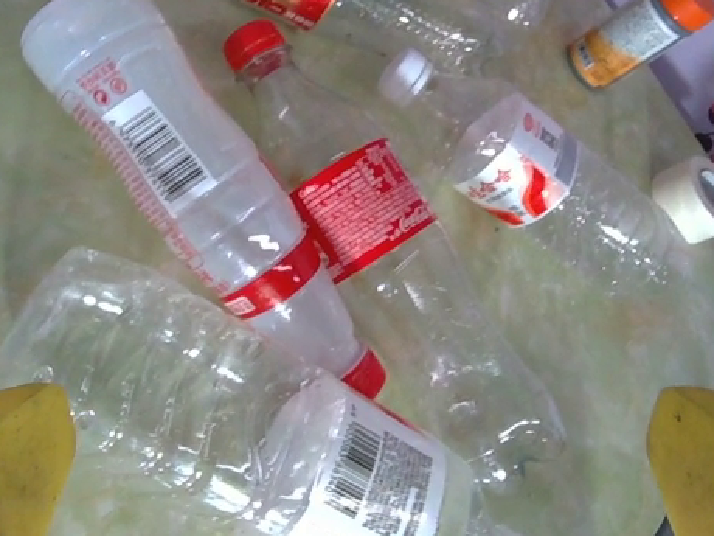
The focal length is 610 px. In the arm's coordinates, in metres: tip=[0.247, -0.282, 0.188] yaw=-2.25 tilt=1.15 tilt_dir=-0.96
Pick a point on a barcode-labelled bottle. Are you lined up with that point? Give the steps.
Barcode-labelled bottle: at (368, 468)
Spot straight below the gripper: (148, 466)
Offset right in the image: about 0.072 m
Offset up in the image: about 0.004 m
Image right, in the arm's axes = (cos(yaw), sin(yaw)) = (cos(-2.25), sin(-2.25)) = (-0.628, -0.778)
Image up, in the arm's axes = (-sin(yaw), cos(yaw)) = (0.778, -0.628)
Move = offset right * image right + offset up * image up = 0.072 * (-0.628, -0.778) + 0.004 * (0.778, -0.628) = (-0.042, -0.059) m
Target = tip + move = (0.247, -0.282) + (-0.042, -0.059) = (0.205, -0.341) m
Distance to move = sqrt((-0.042)^2 + (-0.059)^2) = 0.072 m
Lined up (within 0.02 m)? 0.072 >= 0.02, so no
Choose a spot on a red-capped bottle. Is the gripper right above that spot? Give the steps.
Red-capped bottle: at (353, 204)
Spot straight below the gripper: (148, 466)
Offset right in the image: about 0.065 m
Offset up in the image: about 0.109 m
Image right, in the arm's axes = (cos(yaw), sin(yaw)) = (cos(-2.25), sin(-2.25)) = (-0.628, -0.778)
Image up, in the arm's axes = (-sin(yaw), cos(yaw)) = (0.778, -0.628)
Move = offset right * image right + offset up * image up = 0.065 * (-0.628, -0.778) + 0.109 * (0.778, -0.628) = (0.044, -0.119) m
Target = tip + move = (0.247, -0.282) + (0.044, -0.119) = (0.291, -0.401) m
Distance to move = sqrt(0.044^2 + (-0.119)^2) = 0.127 m
Lined up (within 0.02 m)? 0.127 >= 0.02, so no
